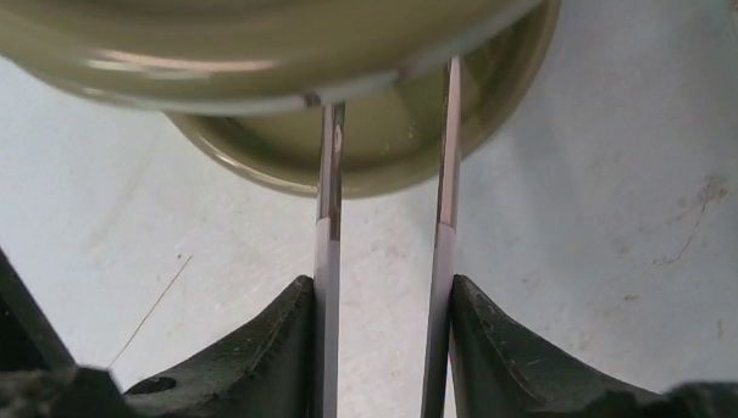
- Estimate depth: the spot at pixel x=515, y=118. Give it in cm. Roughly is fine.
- Maybe 21 centimetres.
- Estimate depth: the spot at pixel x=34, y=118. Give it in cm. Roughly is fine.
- Maybe 23 centimetres.
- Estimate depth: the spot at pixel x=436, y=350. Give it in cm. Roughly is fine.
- Maybe 14 centimetres.
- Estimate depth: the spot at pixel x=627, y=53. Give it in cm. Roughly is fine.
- Maybe 20 centimetres.
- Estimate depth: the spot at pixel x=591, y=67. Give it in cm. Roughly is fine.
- Maybe 20 centimetres.
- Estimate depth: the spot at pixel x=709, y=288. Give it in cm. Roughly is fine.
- Maybe 20 centimetres.
